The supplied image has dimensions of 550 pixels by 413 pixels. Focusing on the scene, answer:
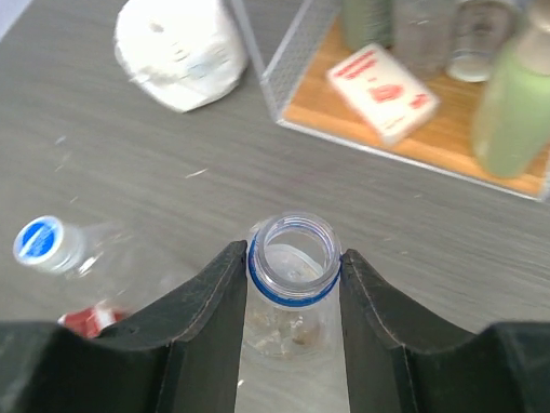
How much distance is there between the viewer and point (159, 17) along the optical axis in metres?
0.488

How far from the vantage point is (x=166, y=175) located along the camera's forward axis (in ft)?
1.695

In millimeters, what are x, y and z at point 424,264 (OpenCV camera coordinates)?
(148, 57, 411)

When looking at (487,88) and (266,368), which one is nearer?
(487,88)

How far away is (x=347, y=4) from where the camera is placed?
0.444 metres

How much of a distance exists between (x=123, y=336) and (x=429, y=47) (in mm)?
446

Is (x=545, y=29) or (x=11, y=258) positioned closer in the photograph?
(x=545, y=29)

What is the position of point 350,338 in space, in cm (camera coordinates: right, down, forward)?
(2.0, 3.5, 11.1)

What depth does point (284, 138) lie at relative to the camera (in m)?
0.500

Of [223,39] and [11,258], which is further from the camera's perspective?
[11,258]

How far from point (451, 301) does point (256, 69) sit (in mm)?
362

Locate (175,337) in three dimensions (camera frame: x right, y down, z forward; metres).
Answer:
(-0.016, 0.022, 0.072)

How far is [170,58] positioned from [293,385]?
1.180 feet

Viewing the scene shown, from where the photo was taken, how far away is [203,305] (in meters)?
0.092

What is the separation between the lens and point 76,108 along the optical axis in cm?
58.9

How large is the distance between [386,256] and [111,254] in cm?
25.7

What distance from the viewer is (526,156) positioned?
1.210 feet

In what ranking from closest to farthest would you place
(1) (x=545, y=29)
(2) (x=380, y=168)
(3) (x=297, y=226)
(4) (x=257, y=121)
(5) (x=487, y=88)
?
1. (3) (x=297, y=226)
2. (1) (x=545, y=29)
3. (5) (x=487, y=88)
4. (2) (x=380, y=168)
5. (4) (x=257, y=121)

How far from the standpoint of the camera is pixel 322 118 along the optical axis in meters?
0.487

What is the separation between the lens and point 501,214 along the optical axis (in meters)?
0.412

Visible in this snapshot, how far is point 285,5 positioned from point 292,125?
197 mm

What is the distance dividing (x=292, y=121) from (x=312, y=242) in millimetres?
376

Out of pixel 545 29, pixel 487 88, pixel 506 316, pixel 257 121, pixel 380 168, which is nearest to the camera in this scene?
pixel 545 29
